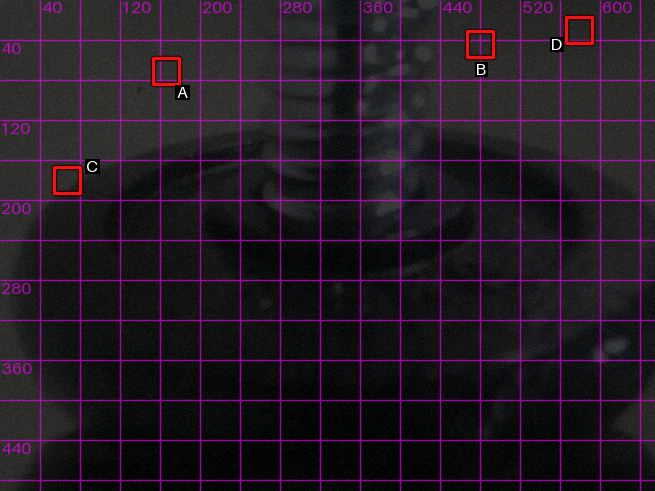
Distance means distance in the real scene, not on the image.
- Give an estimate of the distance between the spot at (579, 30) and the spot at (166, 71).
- 20.5 centimetres
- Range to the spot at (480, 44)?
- 25.0 centimetres
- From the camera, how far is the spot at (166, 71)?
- 25.3 centimetres
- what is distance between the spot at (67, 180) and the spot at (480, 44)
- 21.3 centimetres
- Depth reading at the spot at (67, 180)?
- 24.8 centimetres
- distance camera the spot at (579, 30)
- 24.9 centimetres
